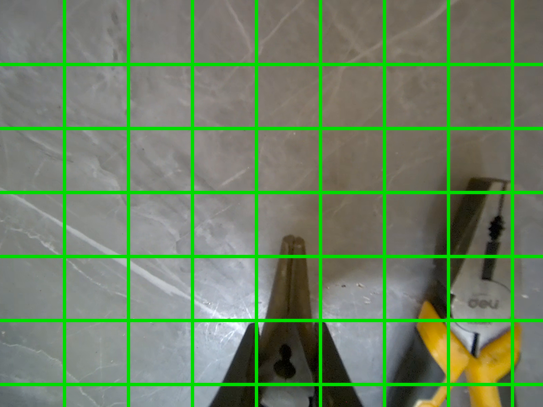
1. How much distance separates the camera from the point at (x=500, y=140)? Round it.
8 cm
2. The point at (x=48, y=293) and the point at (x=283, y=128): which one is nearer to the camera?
the point at (x=283, y=128)
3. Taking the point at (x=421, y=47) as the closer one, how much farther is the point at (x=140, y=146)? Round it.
3 cm
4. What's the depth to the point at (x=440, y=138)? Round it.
9 cm
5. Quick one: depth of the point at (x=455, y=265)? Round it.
8 cm
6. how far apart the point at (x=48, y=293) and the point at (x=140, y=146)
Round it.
11 cm
